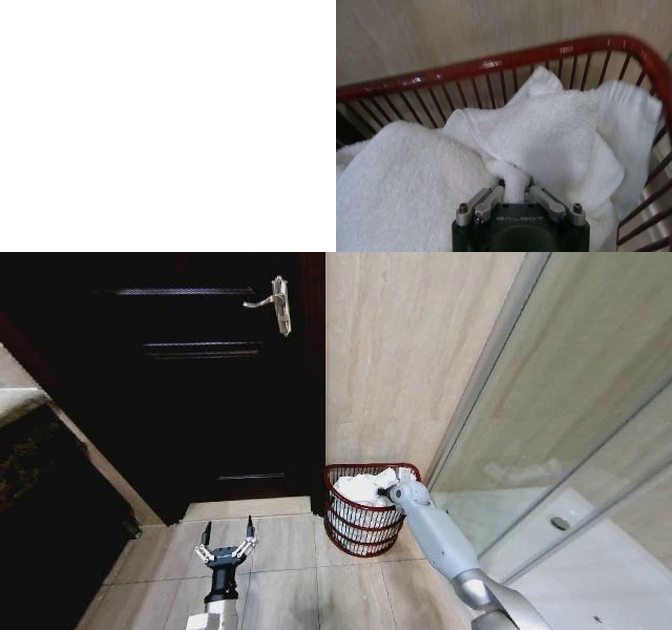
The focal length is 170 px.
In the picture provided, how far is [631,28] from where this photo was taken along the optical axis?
0.237 m

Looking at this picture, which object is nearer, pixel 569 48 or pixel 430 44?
pixel 569 48

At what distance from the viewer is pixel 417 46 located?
231 millimetres

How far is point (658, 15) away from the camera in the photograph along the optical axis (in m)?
0.230

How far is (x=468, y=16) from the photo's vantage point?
0.706 feet

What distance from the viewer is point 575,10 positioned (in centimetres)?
22.1

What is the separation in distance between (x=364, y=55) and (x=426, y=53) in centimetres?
8.4

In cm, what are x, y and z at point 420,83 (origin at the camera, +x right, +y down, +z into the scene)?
(-10.8, -4.2, 21.3)

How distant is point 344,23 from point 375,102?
0.251 ft

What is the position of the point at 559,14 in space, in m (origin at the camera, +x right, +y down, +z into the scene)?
(0.071, -0.112, 0.222)

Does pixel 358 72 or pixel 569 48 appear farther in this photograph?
pixel 358 72

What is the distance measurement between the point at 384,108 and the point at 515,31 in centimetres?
20.9

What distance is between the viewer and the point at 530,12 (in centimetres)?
21.9

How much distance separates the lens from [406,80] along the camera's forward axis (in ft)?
0.696

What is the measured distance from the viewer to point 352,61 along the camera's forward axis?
236 mm

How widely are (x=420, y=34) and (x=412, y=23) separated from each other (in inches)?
0.48

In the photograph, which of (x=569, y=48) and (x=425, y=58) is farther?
(x=425, y=58)

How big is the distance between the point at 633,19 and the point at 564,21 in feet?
0.312

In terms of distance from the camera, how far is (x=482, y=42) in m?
0.236

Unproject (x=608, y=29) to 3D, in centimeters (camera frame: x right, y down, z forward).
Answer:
(14.3, -10.3, 23.5)

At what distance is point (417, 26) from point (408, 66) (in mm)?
51
